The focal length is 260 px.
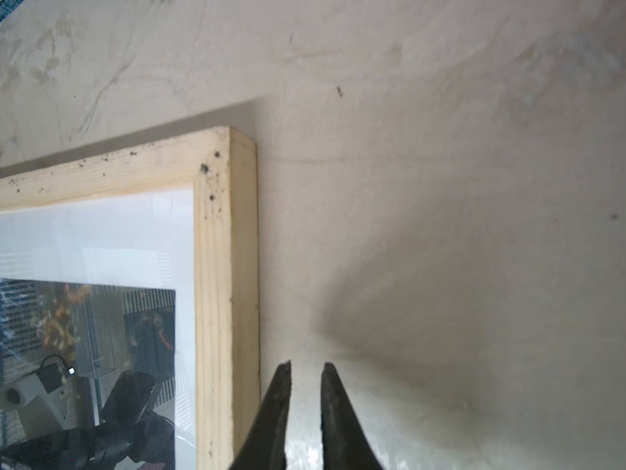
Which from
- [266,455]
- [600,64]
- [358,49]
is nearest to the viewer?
[266,455]

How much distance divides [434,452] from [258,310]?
85 millimetres

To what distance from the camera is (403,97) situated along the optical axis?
0.103 metres

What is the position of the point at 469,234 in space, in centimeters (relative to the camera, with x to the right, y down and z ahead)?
(5.5, 0.0, 9.4)

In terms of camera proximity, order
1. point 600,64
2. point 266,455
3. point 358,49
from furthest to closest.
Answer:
point 358,49 → point 600,64 → point 266,455

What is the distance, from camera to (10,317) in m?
0.194

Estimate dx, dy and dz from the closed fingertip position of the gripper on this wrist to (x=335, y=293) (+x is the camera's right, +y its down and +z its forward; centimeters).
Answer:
(1.3, -2.7, 1.6)

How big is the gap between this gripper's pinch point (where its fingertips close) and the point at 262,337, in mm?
36

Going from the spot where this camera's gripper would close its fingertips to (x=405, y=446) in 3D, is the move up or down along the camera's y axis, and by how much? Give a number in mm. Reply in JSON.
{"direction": "down", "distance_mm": 24}

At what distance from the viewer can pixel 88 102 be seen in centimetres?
17.5

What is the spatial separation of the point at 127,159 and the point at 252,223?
7.3 centimetres

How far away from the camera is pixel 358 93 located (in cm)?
10.9

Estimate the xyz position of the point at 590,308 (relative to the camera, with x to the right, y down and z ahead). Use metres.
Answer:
(0.084, 0.021, 0.083)

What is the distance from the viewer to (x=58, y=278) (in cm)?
17.1

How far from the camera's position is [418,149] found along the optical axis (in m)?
0.100

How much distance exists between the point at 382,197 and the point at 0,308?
29.5 centimetres

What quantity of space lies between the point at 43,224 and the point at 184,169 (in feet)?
0.468

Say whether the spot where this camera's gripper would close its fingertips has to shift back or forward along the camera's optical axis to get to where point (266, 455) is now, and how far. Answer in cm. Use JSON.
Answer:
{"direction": "back", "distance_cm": 3.6}

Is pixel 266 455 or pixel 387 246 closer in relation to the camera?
pixel 266 455

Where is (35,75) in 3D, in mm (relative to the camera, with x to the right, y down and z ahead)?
(-220, -118, 201)

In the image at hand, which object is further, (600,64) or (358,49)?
(358,49)

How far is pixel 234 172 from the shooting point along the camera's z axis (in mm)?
112

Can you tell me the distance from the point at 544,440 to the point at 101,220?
0.221m

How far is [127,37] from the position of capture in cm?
16.1

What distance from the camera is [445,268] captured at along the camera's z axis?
0.097 m

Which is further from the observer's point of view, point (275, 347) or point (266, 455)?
point (275, 347)

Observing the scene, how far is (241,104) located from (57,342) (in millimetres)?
190
